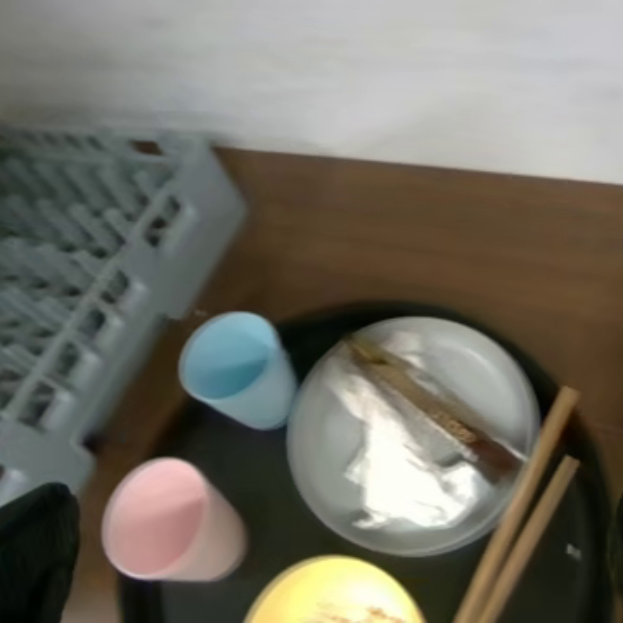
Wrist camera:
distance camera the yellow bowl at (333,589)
Roughly 367 millimeters.
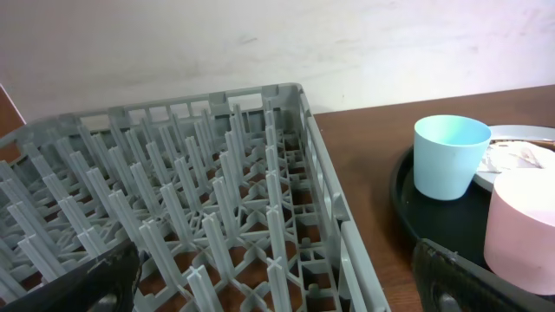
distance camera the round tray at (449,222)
Roughly 310 millimeters.
